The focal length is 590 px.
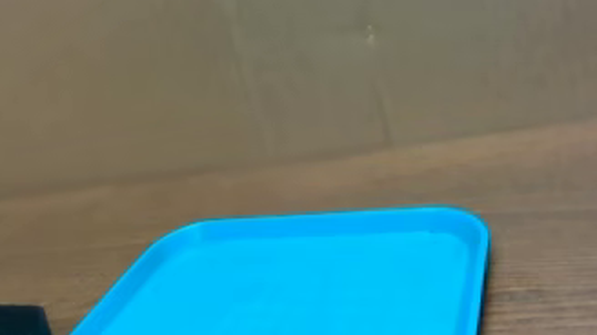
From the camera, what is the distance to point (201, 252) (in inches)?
21.19

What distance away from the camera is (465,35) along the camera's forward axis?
57.5 cm

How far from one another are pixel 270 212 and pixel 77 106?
1.146ft

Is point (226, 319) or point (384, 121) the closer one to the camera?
point (226, 319)

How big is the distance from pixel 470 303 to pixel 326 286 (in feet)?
0.36

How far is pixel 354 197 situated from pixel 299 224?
0.233ft

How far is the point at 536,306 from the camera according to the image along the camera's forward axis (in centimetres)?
36.4

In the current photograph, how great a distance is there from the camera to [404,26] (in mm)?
588

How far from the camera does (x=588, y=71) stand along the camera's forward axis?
21.87 inches

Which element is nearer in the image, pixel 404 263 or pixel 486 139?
pixel 404 263

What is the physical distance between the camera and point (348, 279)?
43.8 centimetres

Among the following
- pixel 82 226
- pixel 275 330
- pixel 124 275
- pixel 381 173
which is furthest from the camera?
pixel 82 226

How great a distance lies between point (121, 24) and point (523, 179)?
1.544 feet

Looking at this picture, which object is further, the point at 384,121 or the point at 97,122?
the point at 97,122

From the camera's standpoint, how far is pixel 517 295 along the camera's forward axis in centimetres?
37.8

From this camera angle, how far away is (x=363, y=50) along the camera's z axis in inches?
24.06

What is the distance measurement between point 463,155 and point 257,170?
0.762ft

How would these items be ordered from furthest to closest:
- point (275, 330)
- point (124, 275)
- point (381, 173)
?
point (381, 173), point (124, 275), point (275, 330)

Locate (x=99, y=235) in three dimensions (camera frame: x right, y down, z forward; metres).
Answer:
(-0.225, 0.077, 0.644)

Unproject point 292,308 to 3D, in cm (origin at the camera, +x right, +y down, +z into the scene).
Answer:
(-0.5, 10.2, 42.4)

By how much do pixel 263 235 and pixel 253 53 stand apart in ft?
0.73

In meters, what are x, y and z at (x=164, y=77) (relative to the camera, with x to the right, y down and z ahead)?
(-0.161, -0.108, 0.701)

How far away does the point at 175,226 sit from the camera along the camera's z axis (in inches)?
24.14
